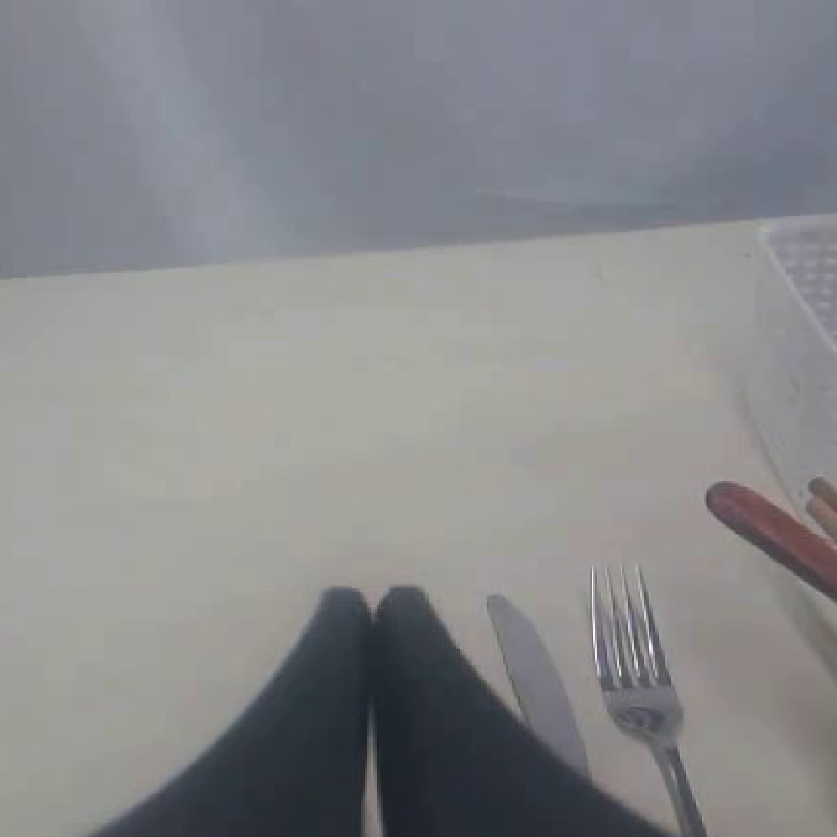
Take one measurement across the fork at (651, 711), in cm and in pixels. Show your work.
Actual span: about 2.4 cm
Edges: (614, 722), (679, 703)
Span in pixels = sqrt((679 - 614)^2 + (722 - 703)^2) = 68 px
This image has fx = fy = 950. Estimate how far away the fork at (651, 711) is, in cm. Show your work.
Distance = focal length * actual span / span in pixels = 950 * 2.4 / 68 = 33.5 cm
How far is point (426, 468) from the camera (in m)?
0.470
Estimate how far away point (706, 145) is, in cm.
82.1
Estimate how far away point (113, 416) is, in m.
0.525
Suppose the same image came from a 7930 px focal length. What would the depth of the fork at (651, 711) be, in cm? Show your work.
Distance = focal length * actual span / span in pixels = 7930 * 2.4 / 68 = 279.9 cm
